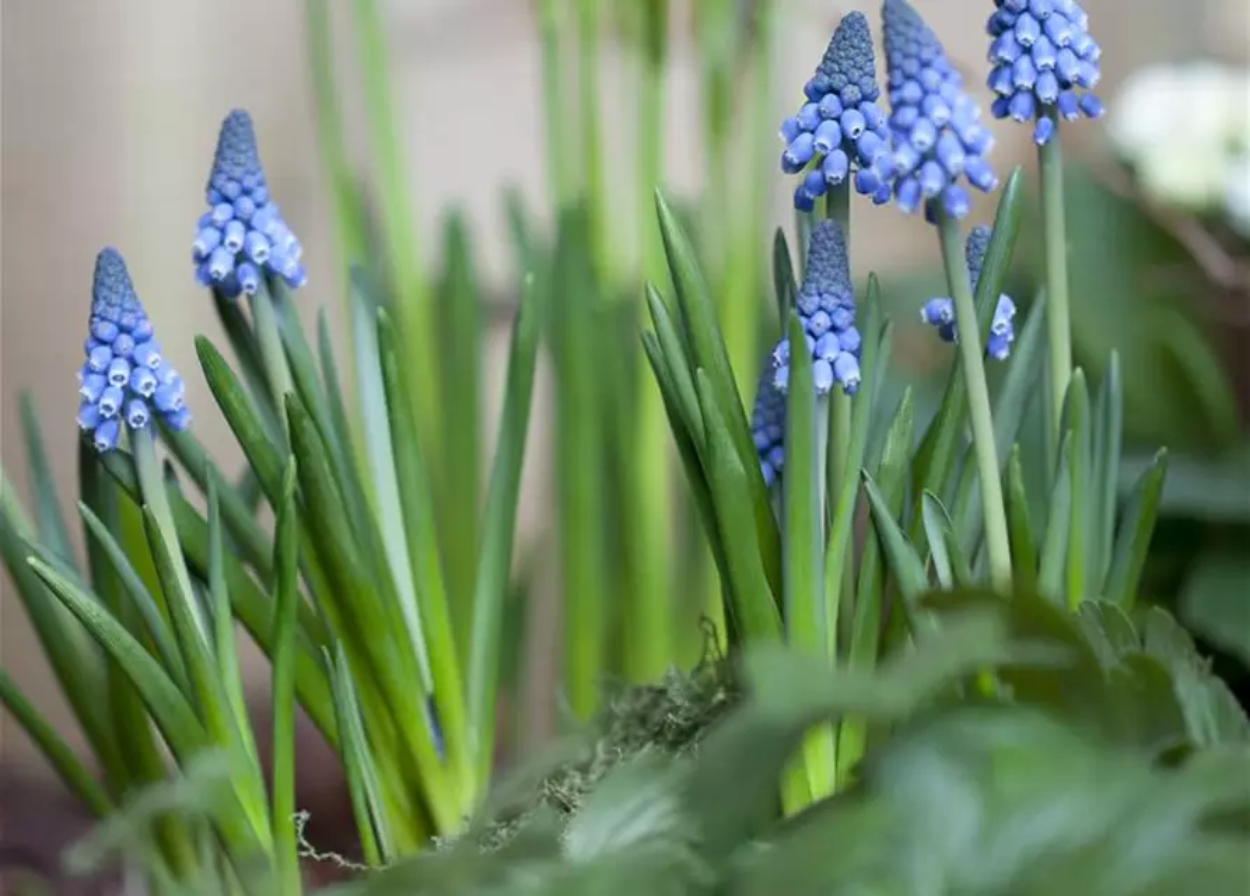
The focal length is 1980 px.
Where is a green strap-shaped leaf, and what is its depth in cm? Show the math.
Pixel: (501, 531)
Edge pixels: (480, 783), (531, 275)
Apparent size = √((531 − 480)² + (783 − 275)²) = 511 px
Real size ≈ 12.3 cm
Depth = focal length × real size / apparent size = 1980 × 12.3 / 511 = 47.7 cm
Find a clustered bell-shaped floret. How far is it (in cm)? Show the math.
Pixel: (123, 363)
Edge pixels: (108, 249), (133, 429)
Apparent size = √((133 − 108)² + (429 − 249)²) = 182 px
Real size ≈ 3.7 cm
Depth = focal length × real size / apparent size = 1980 × 3.7 / 182 = 40.3 cm
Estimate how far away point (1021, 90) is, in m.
0.406
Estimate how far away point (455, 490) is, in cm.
57.3
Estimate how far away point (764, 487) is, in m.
0.414
